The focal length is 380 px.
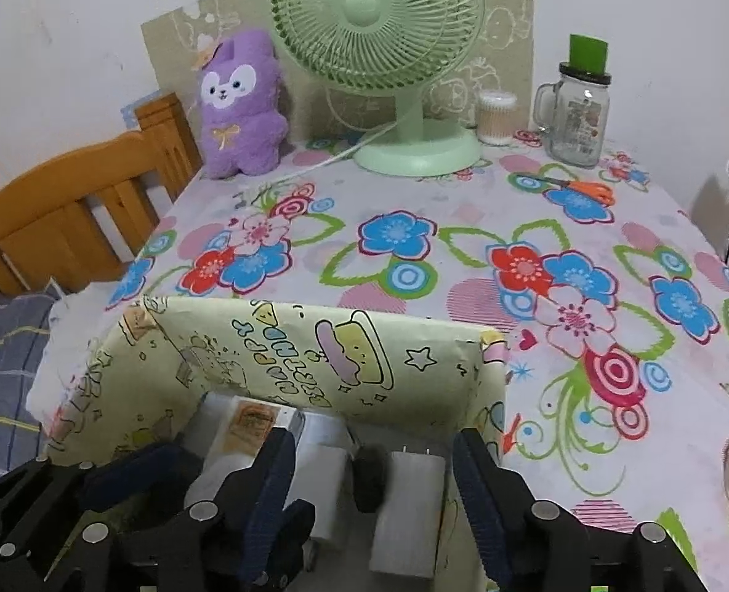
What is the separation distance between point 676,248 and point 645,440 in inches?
10.03

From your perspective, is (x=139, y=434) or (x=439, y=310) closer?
(x=139, y=434)

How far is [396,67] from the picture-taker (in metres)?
0.329

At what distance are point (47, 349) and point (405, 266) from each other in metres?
0.538

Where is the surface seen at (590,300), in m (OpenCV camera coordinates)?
(0.186, -0.001, 0.272)

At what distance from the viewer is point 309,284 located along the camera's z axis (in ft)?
1.070

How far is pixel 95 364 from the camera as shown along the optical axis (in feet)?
0.522

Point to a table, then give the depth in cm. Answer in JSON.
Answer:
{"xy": [437, 264], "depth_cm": 32.4}

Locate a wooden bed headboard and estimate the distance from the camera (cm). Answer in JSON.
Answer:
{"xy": [67, 208], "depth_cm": 60.3}

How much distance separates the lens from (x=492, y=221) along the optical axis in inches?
14.28

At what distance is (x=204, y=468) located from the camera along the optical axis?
182 millimetres

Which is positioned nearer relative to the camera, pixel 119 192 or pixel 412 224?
pixel 412 224

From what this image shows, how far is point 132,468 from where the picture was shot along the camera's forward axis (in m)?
0.130

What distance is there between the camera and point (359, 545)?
16.5 centimetres

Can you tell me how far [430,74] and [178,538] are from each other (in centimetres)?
41.8

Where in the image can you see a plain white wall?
(67, 12)

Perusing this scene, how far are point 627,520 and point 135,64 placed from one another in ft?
2.674

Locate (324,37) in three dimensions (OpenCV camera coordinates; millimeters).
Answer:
(-40, -257, 309)

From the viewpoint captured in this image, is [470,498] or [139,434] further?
[139,434]

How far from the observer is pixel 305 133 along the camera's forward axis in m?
0.580
